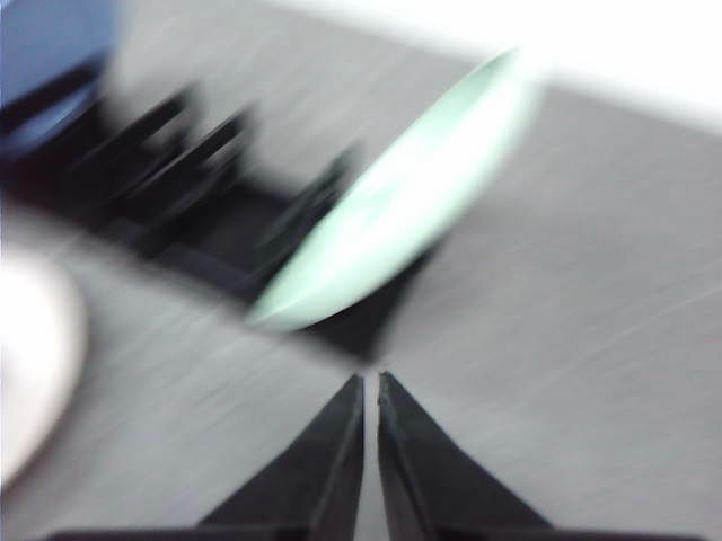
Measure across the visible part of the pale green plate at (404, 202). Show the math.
Actual size ≈ 17.5 cm
Edges: (276, 329), (530, 76)
Size in the image = √((530 - 276)² + (329 - 76)²) = 359 px
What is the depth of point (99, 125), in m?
0.44
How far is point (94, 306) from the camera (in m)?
0.34
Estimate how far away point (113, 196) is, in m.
0.37
